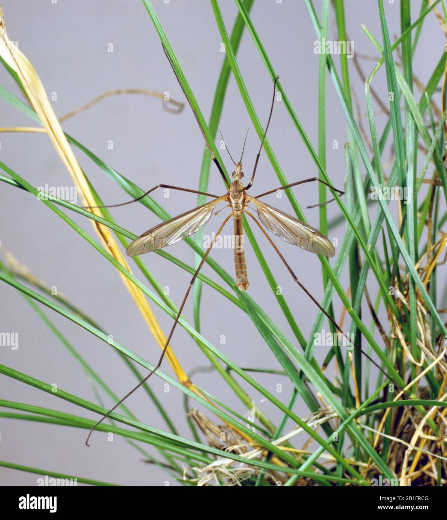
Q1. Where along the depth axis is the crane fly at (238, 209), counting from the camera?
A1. I'd say 98mm.

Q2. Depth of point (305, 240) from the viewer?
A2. 93mm or so.

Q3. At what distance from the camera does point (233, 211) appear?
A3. About 98mm.

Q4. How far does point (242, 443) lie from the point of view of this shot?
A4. It's 110mm away.

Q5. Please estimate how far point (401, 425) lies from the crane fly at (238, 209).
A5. I'd say 48mm.

